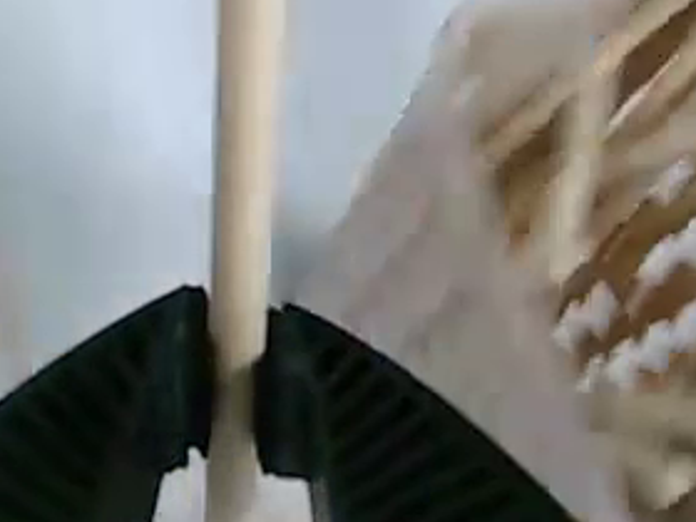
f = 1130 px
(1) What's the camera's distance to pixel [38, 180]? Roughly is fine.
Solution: It's roughly 34 centimetres from the lens.
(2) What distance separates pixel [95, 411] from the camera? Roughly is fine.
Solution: Close to 11 centimetres.
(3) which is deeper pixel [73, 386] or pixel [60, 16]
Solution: That's pixel [60, 16].
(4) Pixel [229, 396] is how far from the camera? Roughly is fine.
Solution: It's about 14 centimetres away.
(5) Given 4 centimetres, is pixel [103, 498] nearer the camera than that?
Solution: Nope
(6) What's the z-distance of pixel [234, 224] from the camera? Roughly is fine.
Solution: The depth is 13 centimetres.
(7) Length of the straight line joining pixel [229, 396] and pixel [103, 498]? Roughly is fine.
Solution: That's roughly 4 centimetres.
